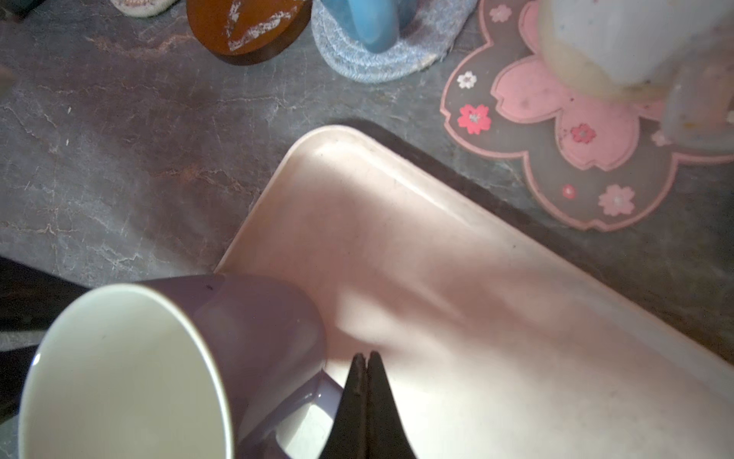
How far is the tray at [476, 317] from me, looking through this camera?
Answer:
Approximately 0.138 meters.
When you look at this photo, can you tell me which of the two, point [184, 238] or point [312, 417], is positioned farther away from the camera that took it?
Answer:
Point [184, 238] is further away.
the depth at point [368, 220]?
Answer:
Maybe 0.157 meters.
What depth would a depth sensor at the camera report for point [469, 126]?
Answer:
It's roughly 0.149 meters from the lens.
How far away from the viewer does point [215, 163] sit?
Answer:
I'd estimate 0.192 meters.
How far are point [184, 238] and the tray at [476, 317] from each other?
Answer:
Best guess: 0.205 meters.
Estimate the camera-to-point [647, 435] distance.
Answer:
That's 0.117 meters.
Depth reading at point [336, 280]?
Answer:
Around 0.158 meters.
